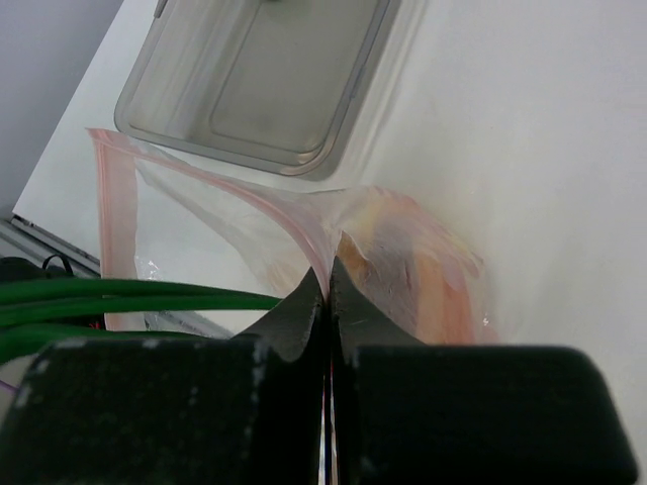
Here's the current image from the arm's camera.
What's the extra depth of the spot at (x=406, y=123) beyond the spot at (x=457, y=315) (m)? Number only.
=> 0.081
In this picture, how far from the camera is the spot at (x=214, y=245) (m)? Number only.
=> 0.500
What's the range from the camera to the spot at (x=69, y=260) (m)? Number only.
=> 0.571
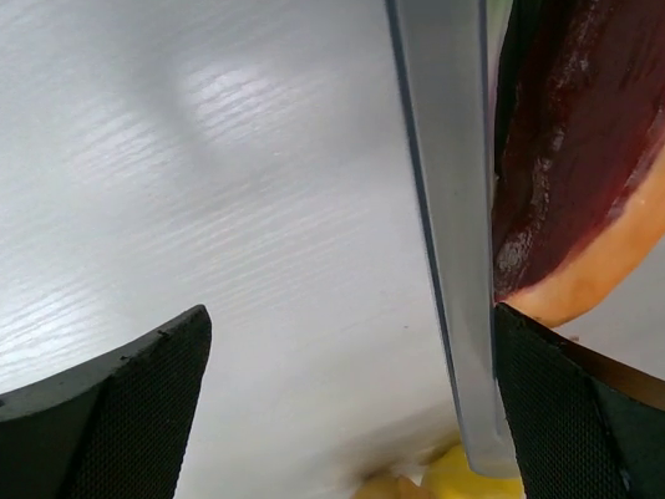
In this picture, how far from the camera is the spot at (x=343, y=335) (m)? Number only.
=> 0.258
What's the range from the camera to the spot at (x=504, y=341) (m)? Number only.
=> 0.131
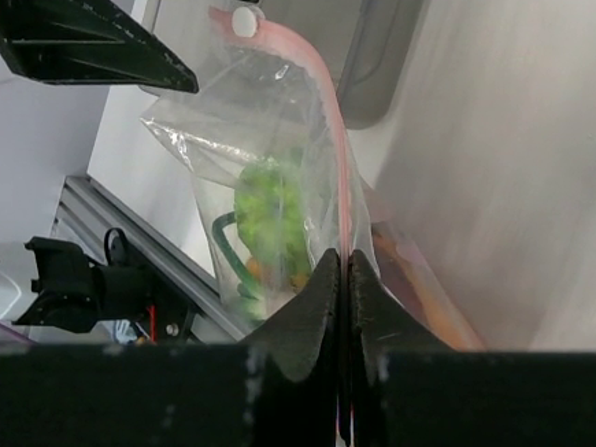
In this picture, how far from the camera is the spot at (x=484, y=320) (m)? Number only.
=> 0.365
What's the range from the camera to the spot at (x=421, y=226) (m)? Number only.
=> 0.409
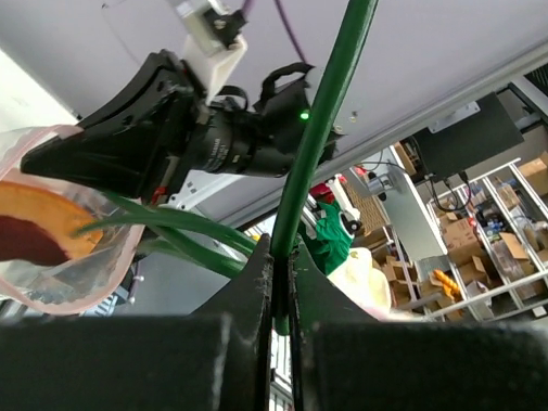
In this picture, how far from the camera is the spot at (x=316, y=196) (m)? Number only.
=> 1.610
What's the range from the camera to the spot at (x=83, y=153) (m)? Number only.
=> 0.302
